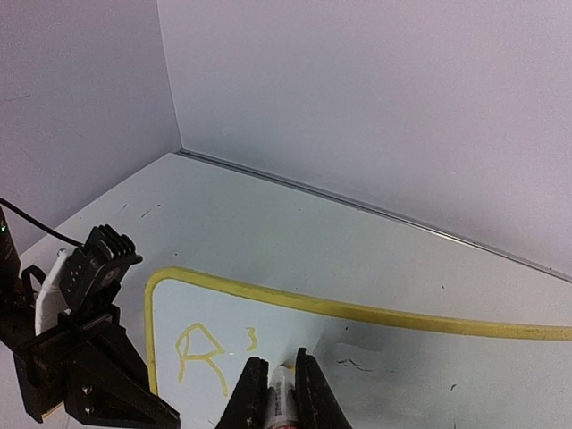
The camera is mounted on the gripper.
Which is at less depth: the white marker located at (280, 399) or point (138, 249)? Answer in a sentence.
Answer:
Looking at the white marker located at (280, 399) and point (138, 249), what sits nearer the lens is the white marker located at (280, 399).
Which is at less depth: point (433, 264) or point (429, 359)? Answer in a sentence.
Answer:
Looking at point (433, 264) and point (429, 359), what sits nearer the lens is point (429, 359).
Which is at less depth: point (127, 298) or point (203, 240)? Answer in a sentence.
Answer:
Looking at point (127, 298) and point (203, 240), what sits nearer the lens is point (127, 298).
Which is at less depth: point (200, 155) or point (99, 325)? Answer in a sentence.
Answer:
Looking at point (200, 155) and point (99, 325), what sits nearer the lens is point (99, 325).
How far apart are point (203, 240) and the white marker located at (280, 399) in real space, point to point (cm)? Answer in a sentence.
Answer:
The actual distance between point (203, 240) and the white marker located at (280, 399) is close to 40.8 cm.
